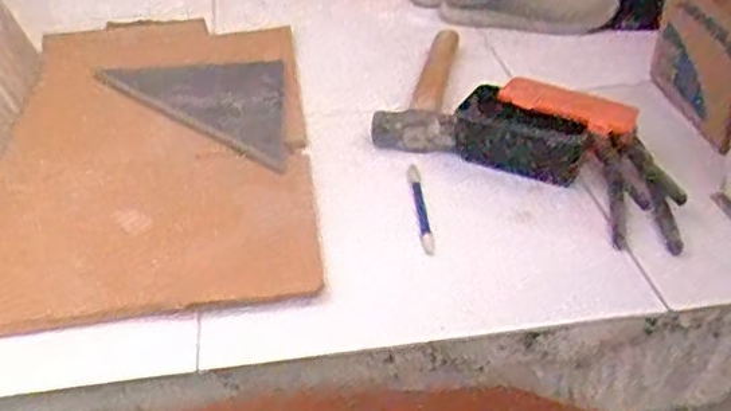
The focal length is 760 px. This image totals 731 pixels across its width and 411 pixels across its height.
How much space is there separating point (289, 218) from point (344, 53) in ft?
1.19

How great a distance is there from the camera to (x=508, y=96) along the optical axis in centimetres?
82.2

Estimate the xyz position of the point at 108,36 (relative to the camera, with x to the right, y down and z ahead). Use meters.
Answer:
(-0.361, -0.236, 1.069)

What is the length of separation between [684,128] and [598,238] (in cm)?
27.9

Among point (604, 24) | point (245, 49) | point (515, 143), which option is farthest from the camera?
point (604, 24)

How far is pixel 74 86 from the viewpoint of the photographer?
0.97 m

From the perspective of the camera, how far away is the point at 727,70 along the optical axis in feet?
2.54

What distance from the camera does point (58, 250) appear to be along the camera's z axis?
2.401 feet

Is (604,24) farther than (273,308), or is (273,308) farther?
(604,24)

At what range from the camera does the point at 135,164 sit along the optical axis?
854 millimetres

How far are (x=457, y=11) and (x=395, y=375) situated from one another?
637 millimetres

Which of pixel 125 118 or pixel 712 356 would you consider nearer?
pixel 712 356

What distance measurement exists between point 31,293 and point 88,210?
119 millimetres

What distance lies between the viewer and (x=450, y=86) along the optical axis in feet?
3.05

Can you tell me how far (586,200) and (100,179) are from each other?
0.52 meters

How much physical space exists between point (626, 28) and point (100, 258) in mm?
763

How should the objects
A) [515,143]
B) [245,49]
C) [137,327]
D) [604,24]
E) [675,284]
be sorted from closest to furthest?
[137,327], [675,284], [515,143], [245,49], [604,24]

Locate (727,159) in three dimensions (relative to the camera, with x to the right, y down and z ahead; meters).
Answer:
(0.365, -0.047, 0.769)

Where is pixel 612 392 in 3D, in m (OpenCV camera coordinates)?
(0.251, 0.191, 0.776)

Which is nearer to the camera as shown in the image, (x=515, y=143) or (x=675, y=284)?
(x=675, y=284)

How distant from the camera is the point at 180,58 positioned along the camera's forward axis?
1017 millimetres

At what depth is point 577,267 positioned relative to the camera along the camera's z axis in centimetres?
76.0

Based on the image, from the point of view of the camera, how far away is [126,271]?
0.71 m
